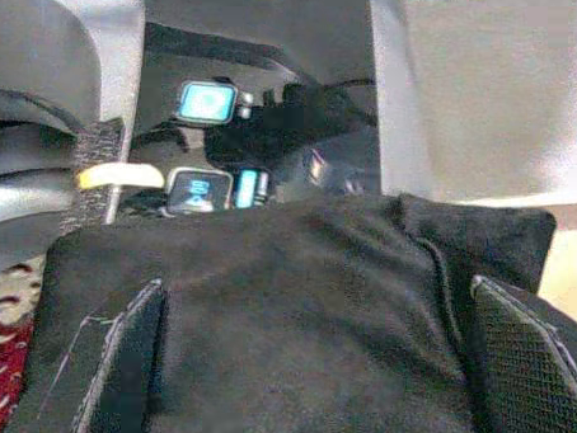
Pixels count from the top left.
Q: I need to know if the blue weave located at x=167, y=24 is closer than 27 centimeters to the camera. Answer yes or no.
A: I can't spot any blue weave.
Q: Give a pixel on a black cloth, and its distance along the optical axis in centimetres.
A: x=280, y=344, 11.5 centimeters
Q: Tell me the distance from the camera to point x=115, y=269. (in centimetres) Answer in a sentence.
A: It's roughly 13.0 centimeters from the lens.
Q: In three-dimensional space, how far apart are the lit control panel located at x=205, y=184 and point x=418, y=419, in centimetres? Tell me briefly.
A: approx 9.8 centimeters
